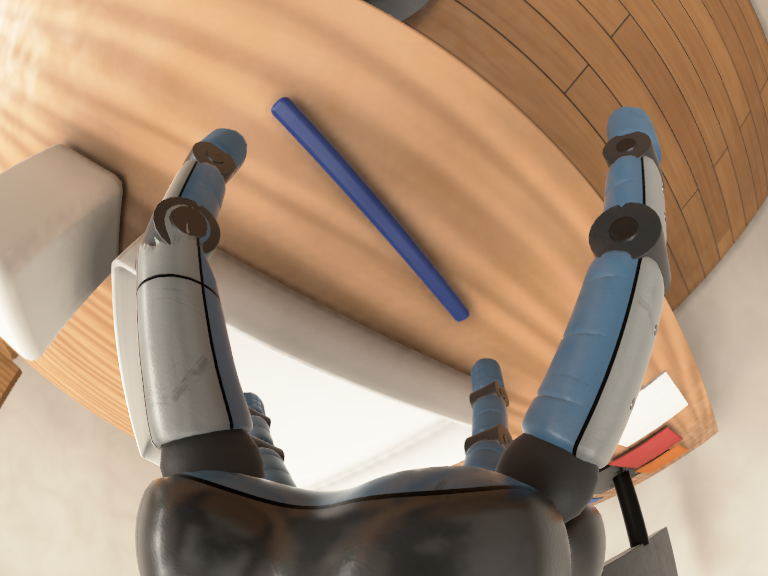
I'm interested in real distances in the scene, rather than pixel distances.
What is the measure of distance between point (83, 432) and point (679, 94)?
151.51 inches

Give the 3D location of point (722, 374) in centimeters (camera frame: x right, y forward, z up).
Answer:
(158.2, 79.9, -40.4)

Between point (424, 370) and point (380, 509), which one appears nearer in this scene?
point (380, 509)

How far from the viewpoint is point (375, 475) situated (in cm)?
36.0

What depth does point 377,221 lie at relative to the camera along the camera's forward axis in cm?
16.8

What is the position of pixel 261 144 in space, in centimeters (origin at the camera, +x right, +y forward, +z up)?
(-6.7, 15.0, 7.9)

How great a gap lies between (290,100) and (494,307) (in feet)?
0.611

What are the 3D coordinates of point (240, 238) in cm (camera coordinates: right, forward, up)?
(-9.3, 18.6, 3.2)

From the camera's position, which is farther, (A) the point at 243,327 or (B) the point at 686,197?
(B) the point at 686,197

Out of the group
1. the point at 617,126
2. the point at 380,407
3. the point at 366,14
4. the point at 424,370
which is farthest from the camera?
the point at 380,407

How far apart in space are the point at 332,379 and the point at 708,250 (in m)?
1.823

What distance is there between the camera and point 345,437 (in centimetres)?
33.5

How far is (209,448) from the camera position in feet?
0.126

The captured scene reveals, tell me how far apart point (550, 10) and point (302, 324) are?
3.314 feet

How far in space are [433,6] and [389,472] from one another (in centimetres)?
99.8

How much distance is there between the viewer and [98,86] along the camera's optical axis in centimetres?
11.2

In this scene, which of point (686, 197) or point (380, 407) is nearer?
point (380, 407)

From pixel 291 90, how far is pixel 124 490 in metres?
2.696

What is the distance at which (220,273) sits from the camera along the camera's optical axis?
176 millimetres

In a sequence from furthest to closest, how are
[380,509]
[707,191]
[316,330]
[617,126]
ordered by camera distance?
[707,191], [316,330], [617,126], [380,509]

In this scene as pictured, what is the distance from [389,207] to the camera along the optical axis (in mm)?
173

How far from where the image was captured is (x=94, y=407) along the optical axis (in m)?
0.408

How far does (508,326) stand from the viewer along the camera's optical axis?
228 millimetres
